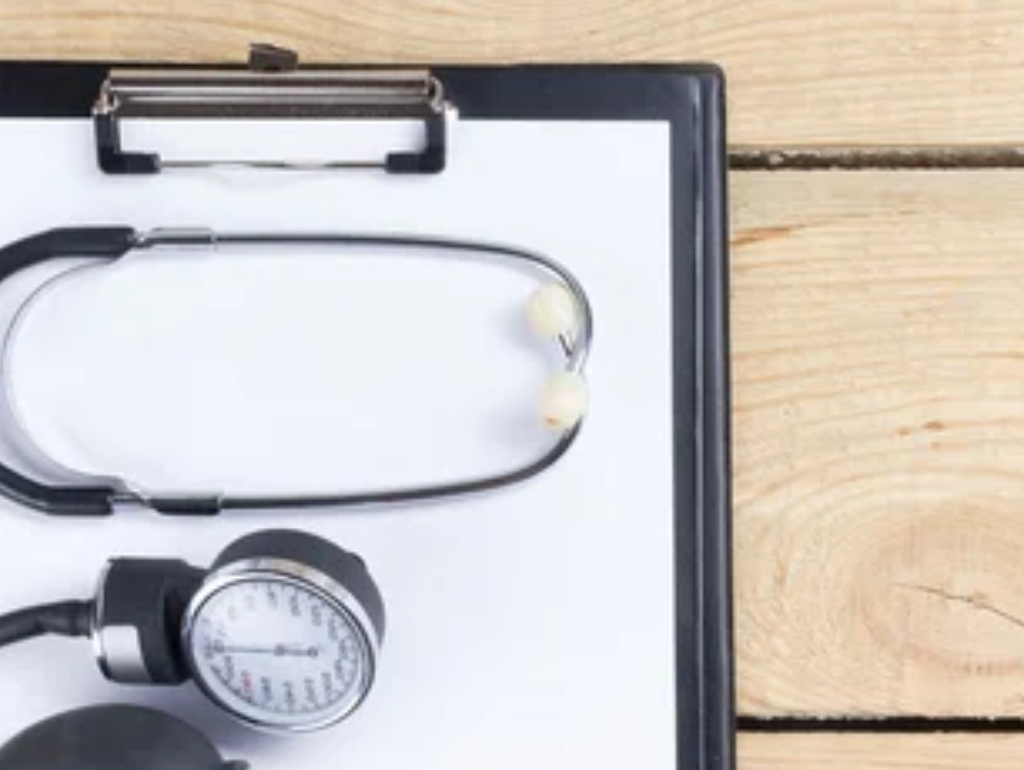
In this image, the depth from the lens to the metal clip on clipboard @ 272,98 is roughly 0.706 m.
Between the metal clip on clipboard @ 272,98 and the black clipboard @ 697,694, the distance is 0.191 m.
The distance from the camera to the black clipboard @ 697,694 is 0.721 m.
